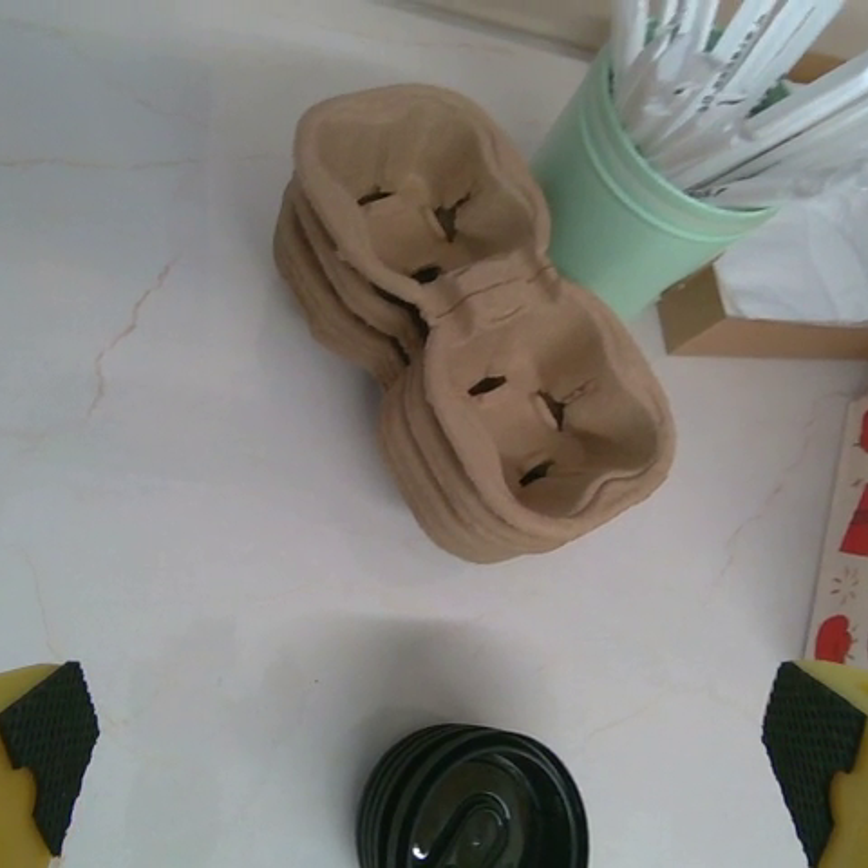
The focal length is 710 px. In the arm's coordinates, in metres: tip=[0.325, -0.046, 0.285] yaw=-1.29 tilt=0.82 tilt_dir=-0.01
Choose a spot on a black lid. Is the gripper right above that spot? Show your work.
Black lid: pixel (471, 811)
Going straight down, the gripper lands at: (261, 680)
Gap right in the picture ~ 0.090 m
Gap up in the picture ~ -0.054 m
Picture right, in the arm's axes = (cos(yaw), sin(yaw)) = (cos(-1.29), sin(-1.29)) = (0.277, -0.961)
Picture up, in the arm's axes = (-sin(yaw), cos(yaw)) = (0.961, 0.277)
Move = gap right * picture right + gap up * picture up = 0.090 * (0.277, -0.961) + (-0.054) * (0.961, 0.277) = (-0.027, -0.101) m
New position = tip + move = (0.325, -0.046) + (-0.027, -0.101) = (0.298, -0.147) m
Length of the move = sqrt((-0.027)**2 + (-0.101)**2) = 0.105 m
Lined up (within 0.02 m)? 0.105 >= 0.02, so no
